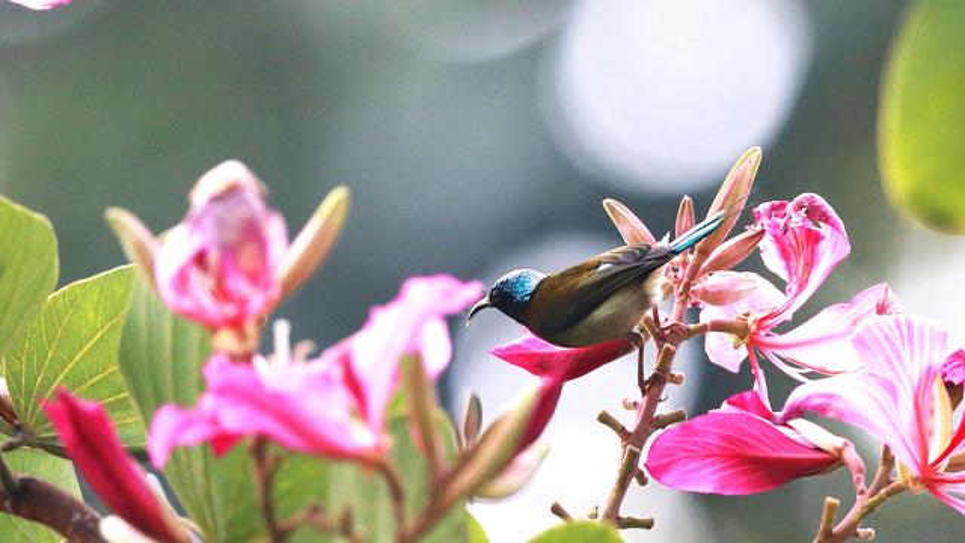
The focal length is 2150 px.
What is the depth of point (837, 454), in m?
0.935
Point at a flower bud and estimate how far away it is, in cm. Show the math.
Pixel: (223, 252)
Opposite edges: (207, 326), (240, 163)
Size in the image = √((240 - 207)² + (326 - 163)²) = 166 px
Real size ≈ 5.3 cm
Distance from the camera = focal length × real size / size in the image = 2150 × 5.3 / 166 = 68.6 cm
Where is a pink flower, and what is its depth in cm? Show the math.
Pixel: (321, 382)
Opposite edges: (153, 457), (481, 294)
Size in the image = √((481 - 153)² + (457 - 294)²) = 366 px
Real size ≈ 11.3 cm
Distance from the camera = focal length × real size / size in the image = 2150 × 11.3 / 366 = 66.4 cm
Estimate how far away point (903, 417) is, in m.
0.915
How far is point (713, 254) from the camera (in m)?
0.996
